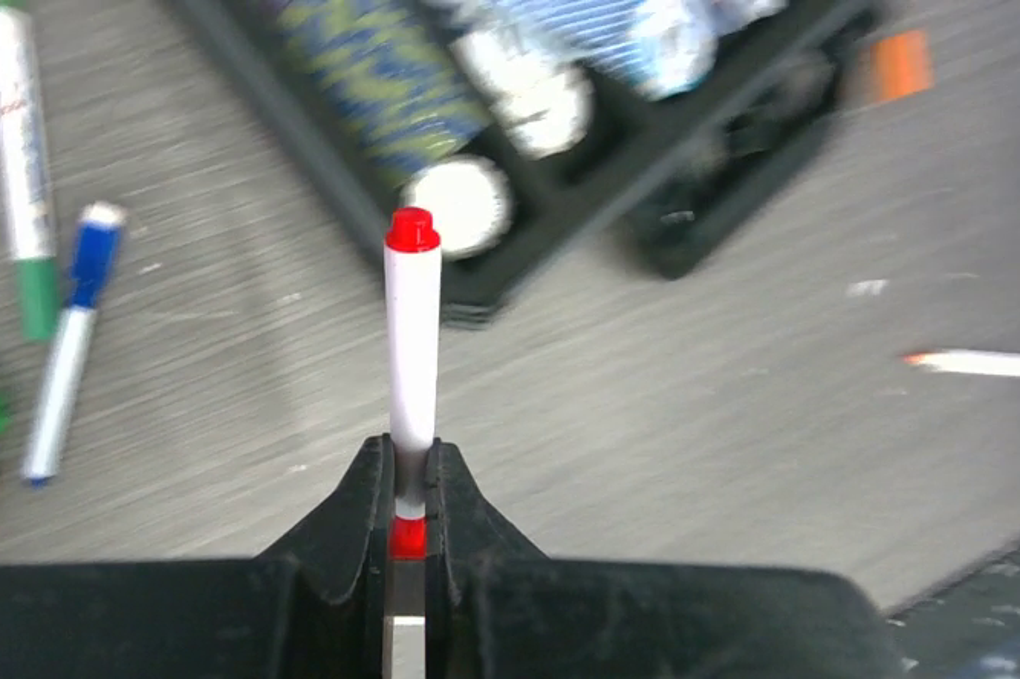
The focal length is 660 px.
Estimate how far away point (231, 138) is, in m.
0.264
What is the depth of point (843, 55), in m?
0.284
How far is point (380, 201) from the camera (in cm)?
22.9
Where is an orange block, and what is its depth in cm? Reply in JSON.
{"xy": [901, 57], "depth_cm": 33.5}
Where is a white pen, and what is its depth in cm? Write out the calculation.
Position in the image: (104, 217)
Edges: (36, 487), (107, 203)
Span in the image = sqrt((107 - 36)**2 + (487 - 203)**2) = 293 px
Real span ~ 11.1 cm
Distance from the camera = focal length * real span / span in the image = 660 * 11.1 / 293 = 25.0 cm
